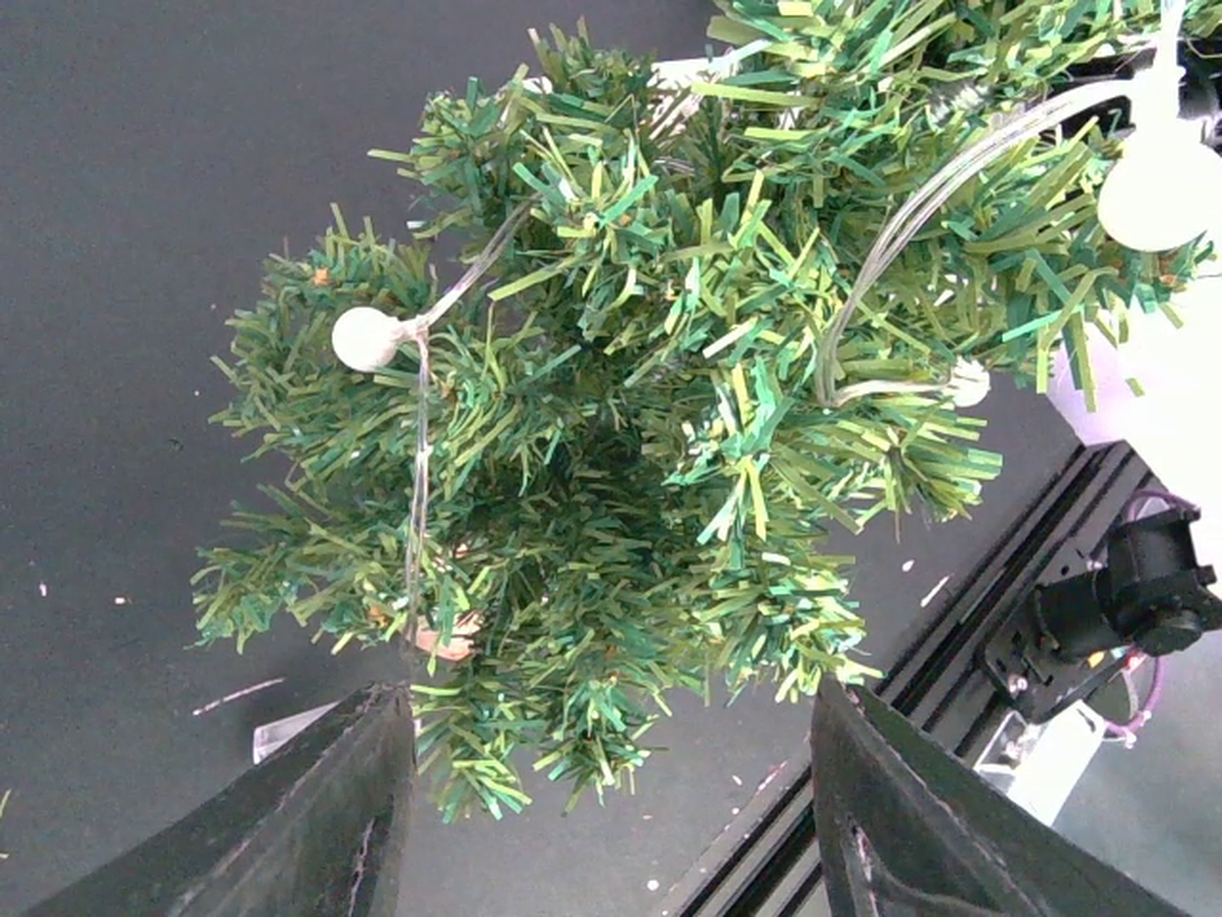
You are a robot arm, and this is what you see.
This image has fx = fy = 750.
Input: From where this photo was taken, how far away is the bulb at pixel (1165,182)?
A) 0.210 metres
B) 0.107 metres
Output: B)
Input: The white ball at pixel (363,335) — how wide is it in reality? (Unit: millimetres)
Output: 17 millimetres.
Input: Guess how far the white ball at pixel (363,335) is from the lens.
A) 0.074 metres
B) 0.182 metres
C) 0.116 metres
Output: B)
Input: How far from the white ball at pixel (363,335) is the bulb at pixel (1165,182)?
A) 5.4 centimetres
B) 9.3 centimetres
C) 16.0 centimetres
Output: C)
